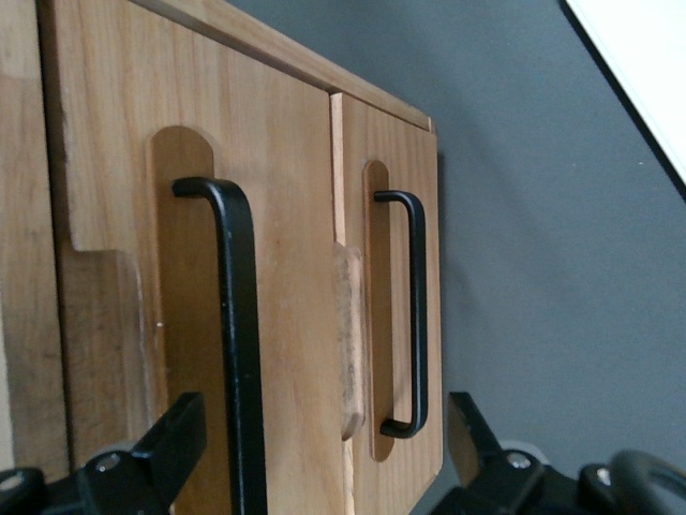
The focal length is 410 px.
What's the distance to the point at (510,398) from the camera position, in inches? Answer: 14.5 inches.
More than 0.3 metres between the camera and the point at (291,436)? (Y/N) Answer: N.
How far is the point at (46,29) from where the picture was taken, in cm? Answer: 11.8 centimetres.
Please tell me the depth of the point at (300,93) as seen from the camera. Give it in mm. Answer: 208 millimetres.
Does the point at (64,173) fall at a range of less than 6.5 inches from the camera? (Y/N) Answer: Y.
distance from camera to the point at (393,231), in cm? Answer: 28.4 centimetres.
